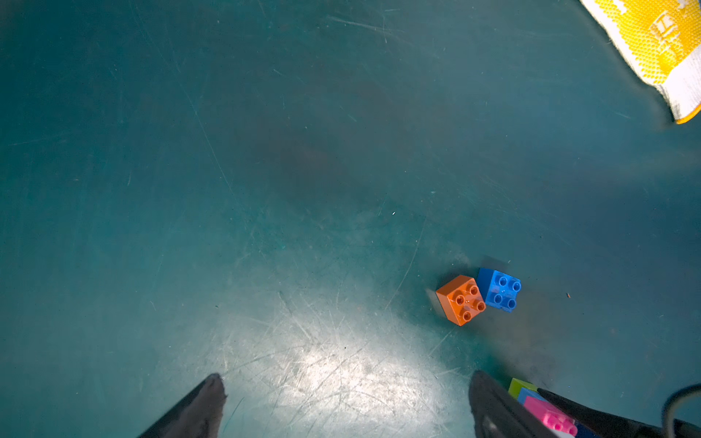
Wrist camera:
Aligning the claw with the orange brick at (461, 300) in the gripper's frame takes 10.4 centimeters right and 6.4 centimeters down.
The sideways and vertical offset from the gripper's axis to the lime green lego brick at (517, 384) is 17.3 centimeters right and 15.3 centimeters down.
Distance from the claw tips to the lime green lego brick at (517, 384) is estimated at 24.9 centimeters.
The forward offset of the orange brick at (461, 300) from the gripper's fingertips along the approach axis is 10.9 centimeters.
